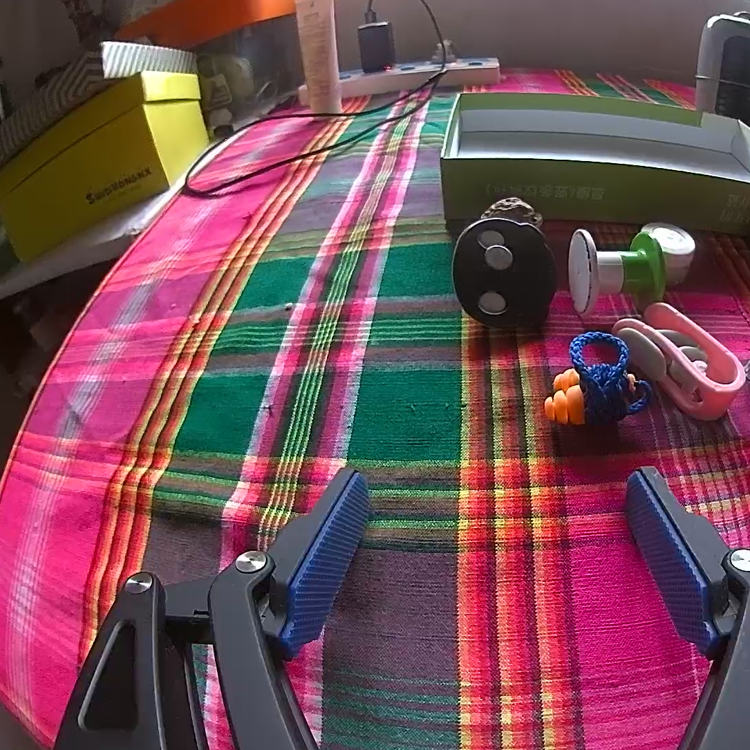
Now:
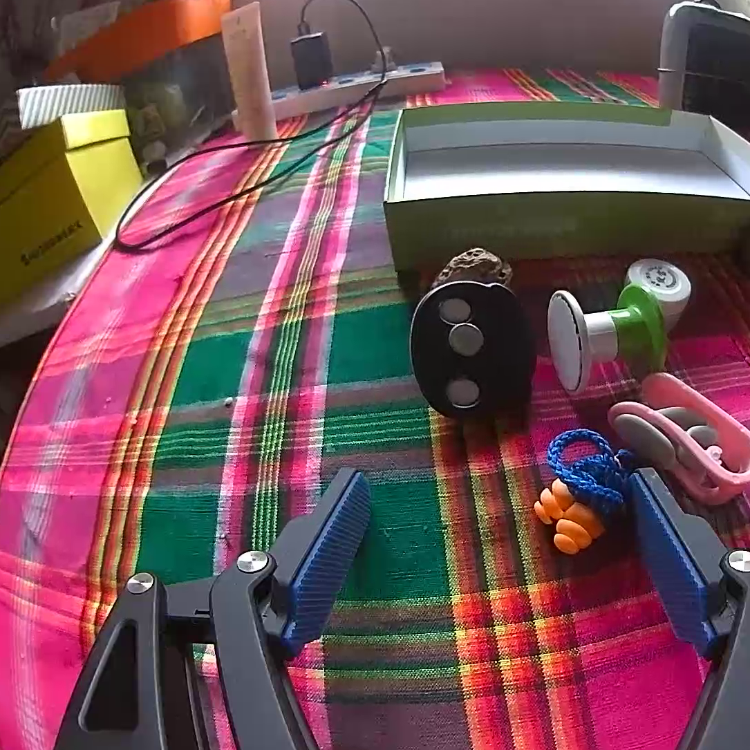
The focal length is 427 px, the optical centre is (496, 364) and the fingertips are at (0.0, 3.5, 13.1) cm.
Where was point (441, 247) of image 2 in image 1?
[485, 200]
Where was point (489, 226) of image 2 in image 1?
[527, 187]
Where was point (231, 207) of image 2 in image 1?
[298, 164]
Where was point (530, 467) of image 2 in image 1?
[542, 367]
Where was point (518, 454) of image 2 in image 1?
[533, 356]
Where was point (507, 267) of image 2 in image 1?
[539, 216]
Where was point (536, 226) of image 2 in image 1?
[568, 191]
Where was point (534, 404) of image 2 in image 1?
[550, 323]
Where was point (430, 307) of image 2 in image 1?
[471, 236]
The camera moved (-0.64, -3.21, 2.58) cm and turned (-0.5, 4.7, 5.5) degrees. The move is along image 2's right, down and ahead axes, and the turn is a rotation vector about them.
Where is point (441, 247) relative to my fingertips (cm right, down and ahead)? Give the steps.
In image 1: (485, 200)
Lens distortion: too large to triangulate
Depth by eye ≈ 17.7 cm
Right of the camera ≈ -2.4 cm
Down from the camera ≈ -5.0 cm
Offset = (right, down, depth) - fingertips = (-2.4, -5.0, 17.7) - (0.0, 3.5, 13.1) = (-2.4, -8.5, 4.6) cm
Between the fingers? no
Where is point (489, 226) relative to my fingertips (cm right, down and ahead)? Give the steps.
In image 1: (527, 187)
Lens distortion: too large to triangulate
Depth by eye ≈ 17.2 cm
Right of the camera ≈ -0.3 cm
Down from the camera ≈ -5.8 cm
Offset = (right, down, depth) - fingertips = (-0.3, -5.8, 17.2) - (0.0, 3.5, 13.1) = (-0.3, -9.3, 4.1) cm
Between the fingers? no
